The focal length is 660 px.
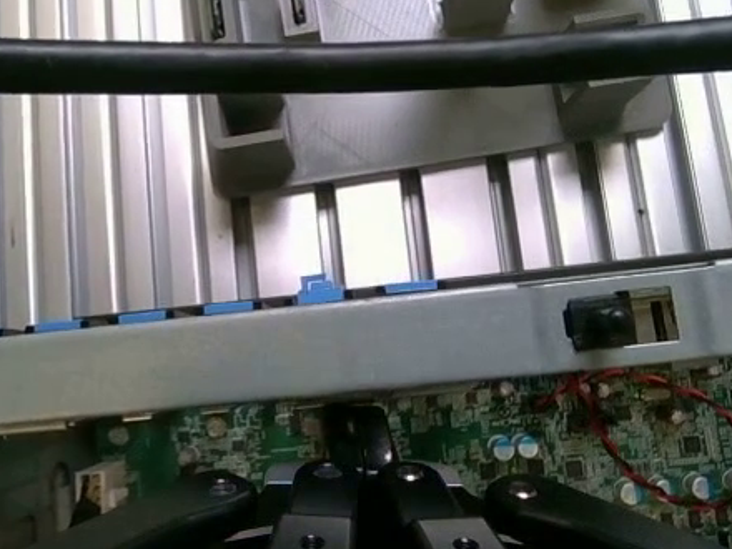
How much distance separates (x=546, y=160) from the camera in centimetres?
30.4

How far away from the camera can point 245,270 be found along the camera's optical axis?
298 millimetres

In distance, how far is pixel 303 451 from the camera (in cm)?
26.9

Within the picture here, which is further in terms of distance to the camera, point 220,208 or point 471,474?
point 220,208

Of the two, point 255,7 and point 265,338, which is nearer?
point 265,338

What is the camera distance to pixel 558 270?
11.16 inches

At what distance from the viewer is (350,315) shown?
0.400ft

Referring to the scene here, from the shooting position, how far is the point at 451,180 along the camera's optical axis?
0.991 ft

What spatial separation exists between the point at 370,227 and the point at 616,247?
0.11 metres

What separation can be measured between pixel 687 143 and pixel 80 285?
0.931 feet

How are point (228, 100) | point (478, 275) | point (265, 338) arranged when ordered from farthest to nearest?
point (478, 275), point (228, 100), point (265, 338)

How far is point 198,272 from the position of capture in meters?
0.29

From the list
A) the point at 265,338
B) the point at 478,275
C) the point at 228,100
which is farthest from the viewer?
the point at 478,275

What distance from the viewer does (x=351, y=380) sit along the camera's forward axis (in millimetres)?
121

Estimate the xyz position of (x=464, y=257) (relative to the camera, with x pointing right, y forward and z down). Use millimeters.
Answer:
(43, 297, -8)

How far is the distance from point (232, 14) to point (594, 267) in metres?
0.19

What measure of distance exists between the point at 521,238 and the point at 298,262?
10.0 centimetres

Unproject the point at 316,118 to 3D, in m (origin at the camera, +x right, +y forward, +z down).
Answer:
(-0.023, 0.299, -0.072)

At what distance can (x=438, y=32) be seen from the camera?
303 millimetres

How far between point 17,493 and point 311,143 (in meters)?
0.18

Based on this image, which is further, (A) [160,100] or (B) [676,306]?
(A) [160,100]

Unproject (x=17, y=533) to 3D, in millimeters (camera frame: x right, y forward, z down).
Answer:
(-122, 219, 91)

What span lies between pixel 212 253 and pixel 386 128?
98 mm
